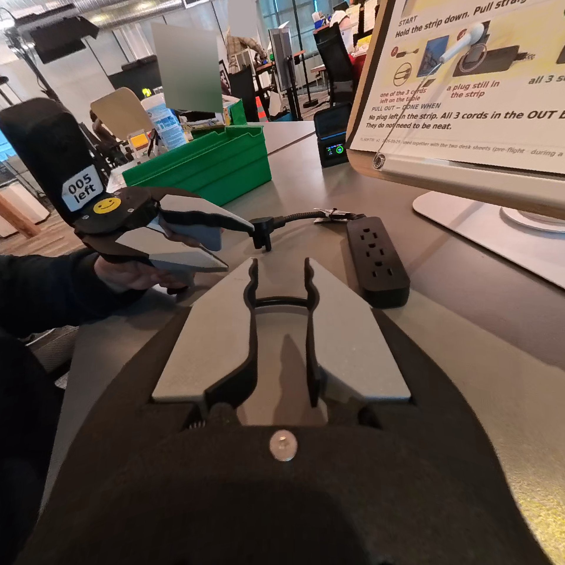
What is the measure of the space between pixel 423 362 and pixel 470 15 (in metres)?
0.24

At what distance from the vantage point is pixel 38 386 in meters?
0.25

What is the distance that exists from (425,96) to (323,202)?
0.20 metres

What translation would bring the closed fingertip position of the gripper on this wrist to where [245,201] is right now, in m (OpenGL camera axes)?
(-0.075, 0.151, -0.330)

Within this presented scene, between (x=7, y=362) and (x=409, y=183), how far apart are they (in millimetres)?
413

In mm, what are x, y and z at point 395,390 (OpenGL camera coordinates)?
(31, -30, -65)

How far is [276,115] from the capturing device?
4.18 m

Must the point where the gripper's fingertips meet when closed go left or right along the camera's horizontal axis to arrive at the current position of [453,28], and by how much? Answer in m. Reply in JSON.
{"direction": "right", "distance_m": 0.125}

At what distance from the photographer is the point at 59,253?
9.845 feet

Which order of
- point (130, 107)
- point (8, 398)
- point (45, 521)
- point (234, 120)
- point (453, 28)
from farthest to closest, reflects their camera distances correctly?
point (130, 107)
point (234, 120)
point (8, 398)
point (453, 28)
point (45, 521)

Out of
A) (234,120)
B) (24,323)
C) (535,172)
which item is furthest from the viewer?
(234,120)

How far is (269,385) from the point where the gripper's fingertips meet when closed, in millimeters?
104

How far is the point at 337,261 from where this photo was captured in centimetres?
27.3

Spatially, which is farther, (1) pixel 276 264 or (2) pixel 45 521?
(1) pixel 276 264

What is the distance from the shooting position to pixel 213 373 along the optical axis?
0.225 feet

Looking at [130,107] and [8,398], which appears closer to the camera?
[8,398]

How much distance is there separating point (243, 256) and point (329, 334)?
0.27 m

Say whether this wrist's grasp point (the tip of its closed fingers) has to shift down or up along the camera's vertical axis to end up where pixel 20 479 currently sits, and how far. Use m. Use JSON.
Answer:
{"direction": "down", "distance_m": 0.170}

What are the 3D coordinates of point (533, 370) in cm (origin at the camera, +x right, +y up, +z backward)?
(15.7, -5.5, -14.8)

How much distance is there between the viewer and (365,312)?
9.2cm

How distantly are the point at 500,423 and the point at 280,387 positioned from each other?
0.14 meters

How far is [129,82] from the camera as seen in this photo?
4.88 metres

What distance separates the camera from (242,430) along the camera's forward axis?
0.05 m

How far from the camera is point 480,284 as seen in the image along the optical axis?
0.20 meters

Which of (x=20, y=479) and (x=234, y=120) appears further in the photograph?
(x=234, y=120)

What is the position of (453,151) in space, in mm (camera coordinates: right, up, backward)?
(125, 96, -173)

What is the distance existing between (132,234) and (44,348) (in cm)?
34.2
